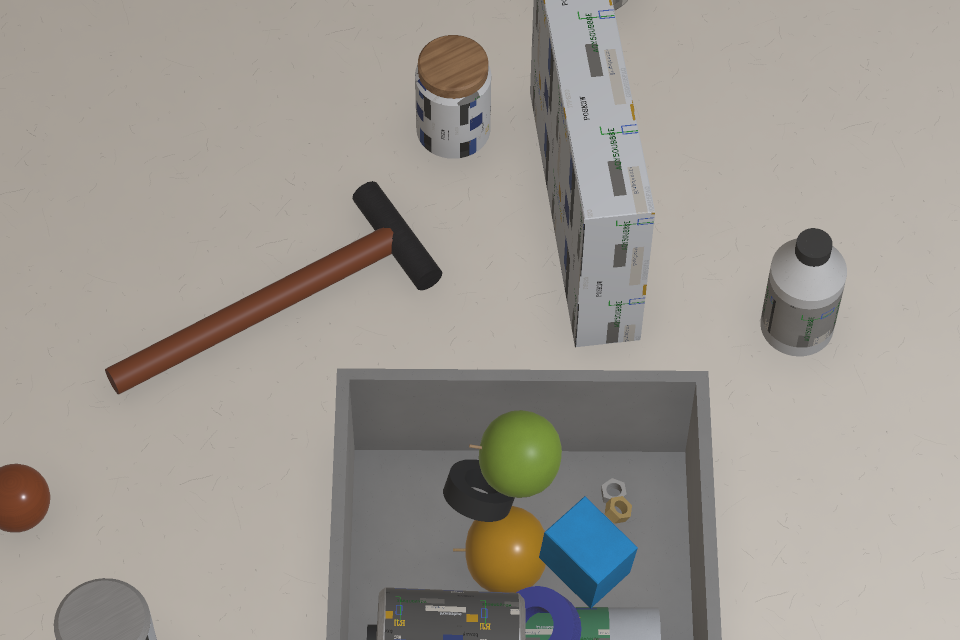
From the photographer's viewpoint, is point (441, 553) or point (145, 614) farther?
point (441, 553)

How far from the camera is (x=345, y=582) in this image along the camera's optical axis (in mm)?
2001

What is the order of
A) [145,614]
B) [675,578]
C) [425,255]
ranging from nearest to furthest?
[145,614] < [675,578] < [425,255]

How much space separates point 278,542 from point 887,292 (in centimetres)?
58.0

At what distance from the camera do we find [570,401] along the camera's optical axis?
6.790 ft

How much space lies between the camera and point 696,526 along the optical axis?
2.029m

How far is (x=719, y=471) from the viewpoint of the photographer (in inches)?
84.06

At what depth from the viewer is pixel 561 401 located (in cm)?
207.0

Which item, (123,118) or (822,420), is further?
(123,118)

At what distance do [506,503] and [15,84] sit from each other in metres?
0.667

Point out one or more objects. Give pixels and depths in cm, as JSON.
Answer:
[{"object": "bottle", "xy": [803, 294], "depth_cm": 211.7}]

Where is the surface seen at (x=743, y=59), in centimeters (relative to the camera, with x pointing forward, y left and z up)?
(236.5, -24.6, 24.3)

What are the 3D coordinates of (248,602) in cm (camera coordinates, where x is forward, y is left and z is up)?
(206.9, 18.9, -23.1)

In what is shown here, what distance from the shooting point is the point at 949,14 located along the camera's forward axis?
2395mm

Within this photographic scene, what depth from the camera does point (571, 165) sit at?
2.077 meters

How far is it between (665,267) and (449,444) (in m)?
0.267

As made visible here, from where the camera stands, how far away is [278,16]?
94.04 inches

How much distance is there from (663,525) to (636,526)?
0.022 metres
